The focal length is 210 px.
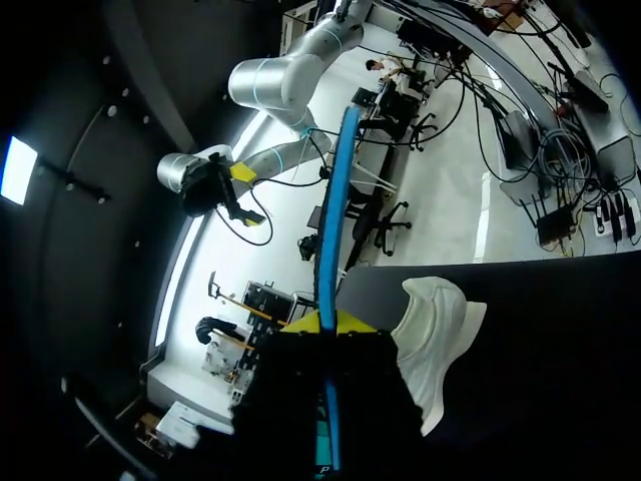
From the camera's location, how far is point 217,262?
3.175 metres

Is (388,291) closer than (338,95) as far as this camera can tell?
Yes

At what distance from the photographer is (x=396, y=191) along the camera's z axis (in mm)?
2953

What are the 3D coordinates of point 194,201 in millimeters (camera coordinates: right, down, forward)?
(-237, -62, 328)

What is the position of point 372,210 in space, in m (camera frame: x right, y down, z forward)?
(0.530, -0.282, 2.330)

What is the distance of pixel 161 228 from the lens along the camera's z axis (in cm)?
276.7

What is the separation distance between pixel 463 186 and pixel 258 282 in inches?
119.19

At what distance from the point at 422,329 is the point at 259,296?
2.832m

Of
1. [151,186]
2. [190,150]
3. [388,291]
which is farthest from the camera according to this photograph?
[190,150]

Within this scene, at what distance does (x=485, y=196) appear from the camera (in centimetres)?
113.4

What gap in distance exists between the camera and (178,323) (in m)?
2.982

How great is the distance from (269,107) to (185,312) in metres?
3.923

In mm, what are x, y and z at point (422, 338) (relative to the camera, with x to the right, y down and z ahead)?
(118, 124, 216)

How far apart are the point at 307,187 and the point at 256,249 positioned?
129.9 cm

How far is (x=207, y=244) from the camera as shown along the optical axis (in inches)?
125.89

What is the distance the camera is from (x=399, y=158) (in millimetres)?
3411

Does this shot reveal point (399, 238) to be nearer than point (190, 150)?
Yes

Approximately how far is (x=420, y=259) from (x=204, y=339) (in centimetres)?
274.9

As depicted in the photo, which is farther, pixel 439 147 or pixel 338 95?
pixel 338 95

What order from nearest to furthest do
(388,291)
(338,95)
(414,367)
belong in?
(414,367) < (388,291) < (338,95)

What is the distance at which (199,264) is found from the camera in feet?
10.334

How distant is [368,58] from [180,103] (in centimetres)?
380.1

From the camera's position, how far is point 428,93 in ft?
9.232
